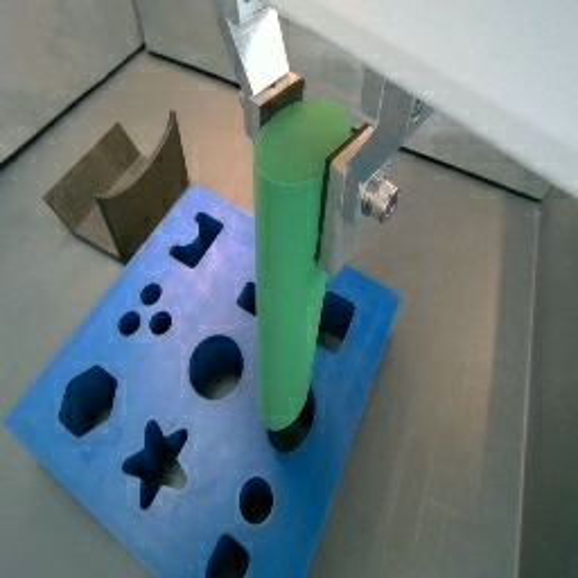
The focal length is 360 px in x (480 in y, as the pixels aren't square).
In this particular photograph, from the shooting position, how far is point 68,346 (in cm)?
29.0

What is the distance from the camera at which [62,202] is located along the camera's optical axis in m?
0.402

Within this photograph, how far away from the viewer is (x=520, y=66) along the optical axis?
0.198ft

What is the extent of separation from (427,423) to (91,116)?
0.544m

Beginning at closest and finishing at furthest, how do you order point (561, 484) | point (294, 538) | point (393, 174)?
point (294, 538) → point (561, 484) → point (393, 174)

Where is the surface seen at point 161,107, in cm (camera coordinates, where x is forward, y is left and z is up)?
(53.2, 18.3, 20.9)

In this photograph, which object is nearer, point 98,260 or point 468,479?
point 468,479

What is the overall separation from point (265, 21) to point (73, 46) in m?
0.535

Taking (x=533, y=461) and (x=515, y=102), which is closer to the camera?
(x=515, y=102)

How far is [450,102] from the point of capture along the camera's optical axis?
7.0 centimetres

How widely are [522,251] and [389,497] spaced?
0.275 metres

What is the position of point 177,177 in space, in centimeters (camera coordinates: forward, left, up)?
(43.3, 12.9, 10.5)

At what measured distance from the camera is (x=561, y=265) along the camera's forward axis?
349 mm

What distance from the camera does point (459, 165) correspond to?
0.461 meters

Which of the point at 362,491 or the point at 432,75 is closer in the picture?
the point at 432,75

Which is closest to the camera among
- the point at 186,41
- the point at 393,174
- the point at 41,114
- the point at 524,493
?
the point at 524,493

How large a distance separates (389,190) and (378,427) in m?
0.235

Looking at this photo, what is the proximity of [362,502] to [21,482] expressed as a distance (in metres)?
0.279

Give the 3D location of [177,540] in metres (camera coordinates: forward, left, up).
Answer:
(0.225, 0.067, -0.120)

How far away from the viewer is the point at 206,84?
0.560 metres

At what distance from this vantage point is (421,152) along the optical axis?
47.6 centimetres

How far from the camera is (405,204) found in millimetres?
438

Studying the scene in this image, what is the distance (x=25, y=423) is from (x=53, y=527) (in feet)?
0.218
